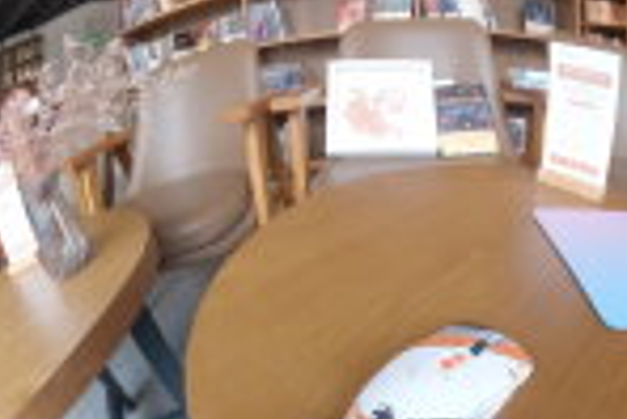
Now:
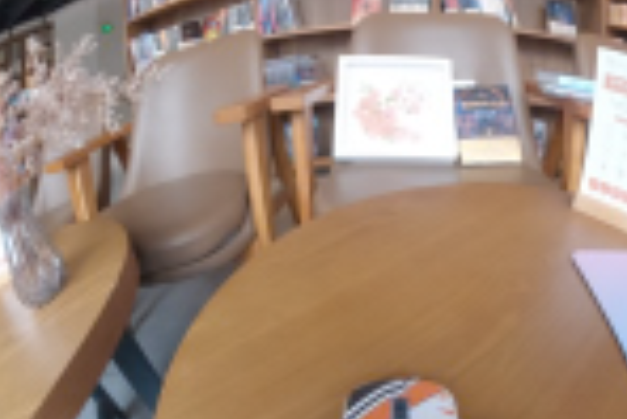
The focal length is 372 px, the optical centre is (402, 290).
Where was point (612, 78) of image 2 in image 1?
[564, 67]
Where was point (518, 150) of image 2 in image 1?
[494, 141]
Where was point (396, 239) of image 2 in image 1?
[385, 205]
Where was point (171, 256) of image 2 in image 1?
[182, 242]
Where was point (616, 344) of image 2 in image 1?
[568, 272]
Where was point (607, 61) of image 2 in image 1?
[559, 53]
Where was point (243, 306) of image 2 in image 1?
[262, 256]
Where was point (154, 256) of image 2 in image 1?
[167, 242]
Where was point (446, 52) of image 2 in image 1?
[427, 55]
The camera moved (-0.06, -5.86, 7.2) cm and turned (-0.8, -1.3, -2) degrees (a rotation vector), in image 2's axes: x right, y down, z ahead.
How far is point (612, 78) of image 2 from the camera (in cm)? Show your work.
Match in image 1: (564, 67)
Lens distortion: too large to triangulate
Estimated depth ≈ 31.9 cm
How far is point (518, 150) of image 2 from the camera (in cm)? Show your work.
Match in image 1: (494, 141)
Lens distortion: too large to triangulate
Estimated depth ≈ 82.0 cm
